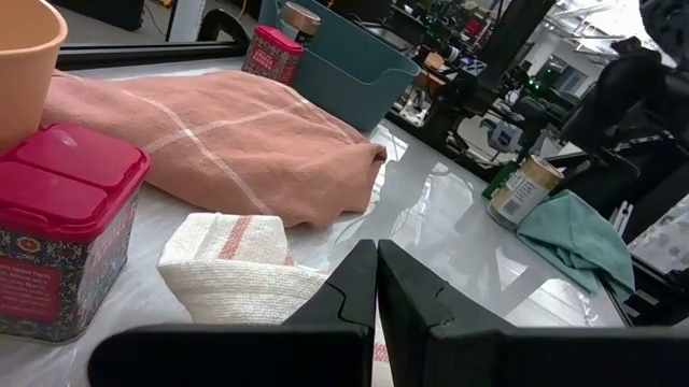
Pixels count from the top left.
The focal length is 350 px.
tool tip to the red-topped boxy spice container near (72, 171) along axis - 4.2 cm
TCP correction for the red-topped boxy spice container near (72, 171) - 12.5 cm left, then 1.6 cm up
